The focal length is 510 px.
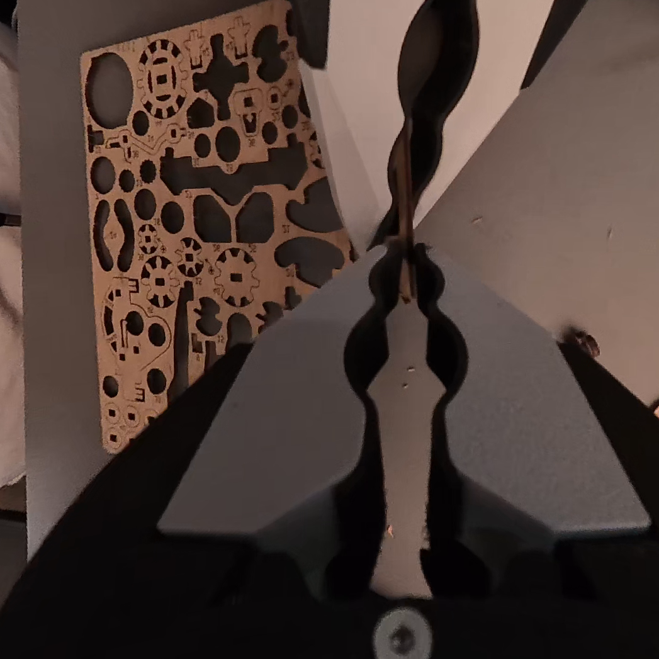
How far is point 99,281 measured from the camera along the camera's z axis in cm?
25.0

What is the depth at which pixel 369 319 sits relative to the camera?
0.336ft

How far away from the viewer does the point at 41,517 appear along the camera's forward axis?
0.29 metres

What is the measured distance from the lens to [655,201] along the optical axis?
0.18 m

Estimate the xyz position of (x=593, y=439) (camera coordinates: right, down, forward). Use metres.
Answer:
(0.040, 0.016, 0.072)

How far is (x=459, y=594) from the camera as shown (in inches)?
8.97

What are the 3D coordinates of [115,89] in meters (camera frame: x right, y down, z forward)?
(-0.091, -0.108, 0.236)

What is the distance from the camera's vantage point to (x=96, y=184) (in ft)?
0.81

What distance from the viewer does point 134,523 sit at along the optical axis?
73mm

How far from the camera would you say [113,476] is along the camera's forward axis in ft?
0.26

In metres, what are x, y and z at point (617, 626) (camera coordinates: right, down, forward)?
(0.030, 0.030, 0.050)

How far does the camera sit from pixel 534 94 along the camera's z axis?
183 millimetres
